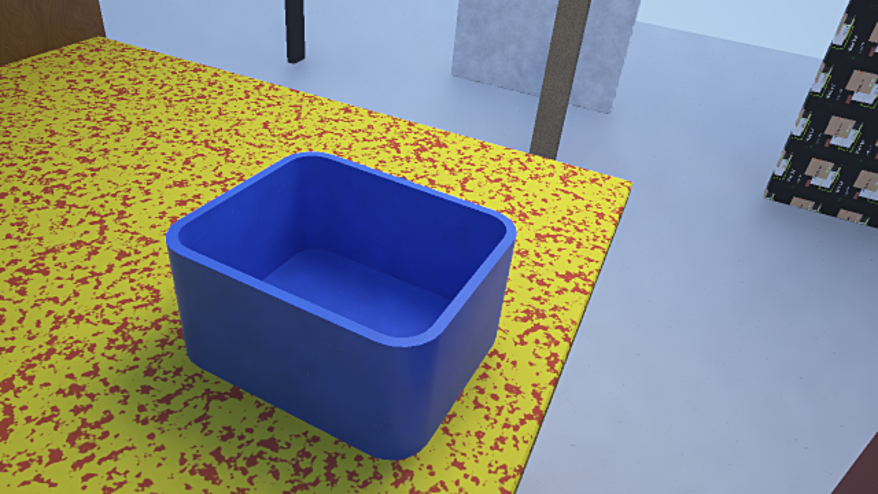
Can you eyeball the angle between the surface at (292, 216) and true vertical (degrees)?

0

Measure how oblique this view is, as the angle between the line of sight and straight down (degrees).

55

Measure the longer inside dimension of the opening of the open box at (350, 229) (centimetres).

17.8

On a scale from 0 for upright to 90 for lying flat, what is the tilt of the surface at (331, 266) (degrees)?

90

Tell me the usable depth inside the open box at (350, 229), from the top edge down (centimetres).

9.0

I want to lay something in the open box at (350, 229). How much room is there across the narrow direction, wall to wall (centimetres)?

14.6

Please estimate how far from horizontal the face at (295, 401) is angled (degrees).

90

